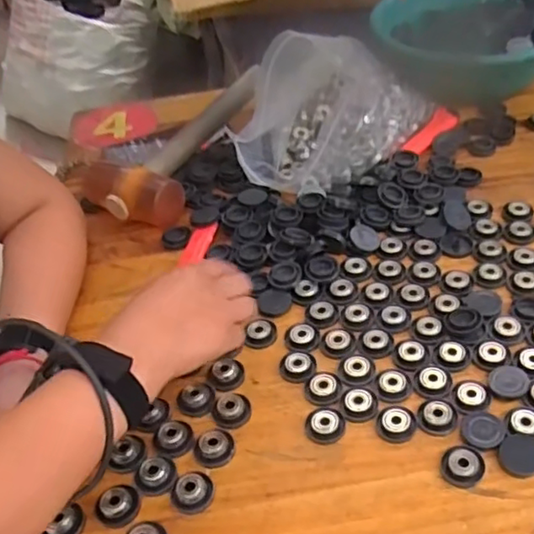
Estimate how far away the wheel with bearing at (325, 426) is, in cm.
49.7
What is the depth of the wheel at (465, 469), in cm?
46.2
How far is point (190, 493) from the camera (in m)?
0.459
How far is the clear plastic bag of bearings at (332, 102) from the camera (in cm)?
71.0
